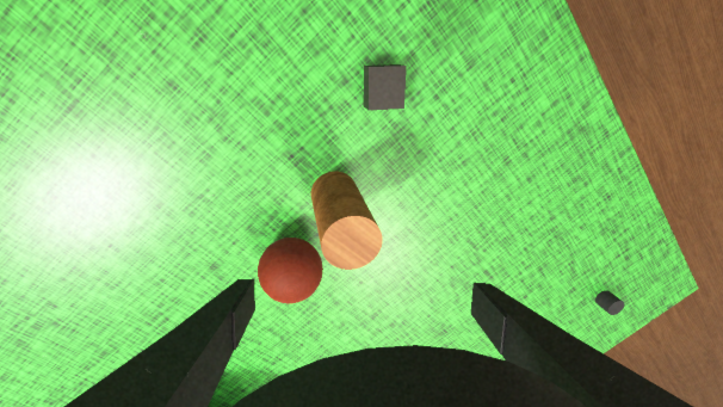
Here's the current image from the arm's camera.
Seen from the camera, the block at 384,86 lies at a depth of 0.263 m.
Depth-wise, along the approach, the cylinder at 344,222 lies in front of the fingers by 0.095 m.
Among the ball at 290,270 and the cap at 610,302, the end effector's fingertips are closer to the ball.
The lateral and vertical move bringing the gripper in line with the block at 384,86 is 0.025 m right and 0.097 m up.
